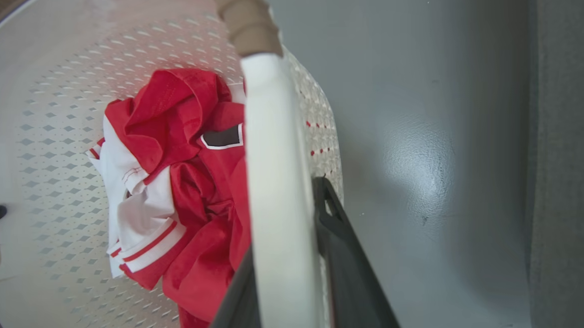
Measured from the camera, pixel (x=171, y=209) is nineteen centimetres away.
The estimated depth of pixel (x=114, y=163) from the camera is twenty-one centimetres.
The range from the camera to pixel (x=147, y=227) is nineteen centimetres.
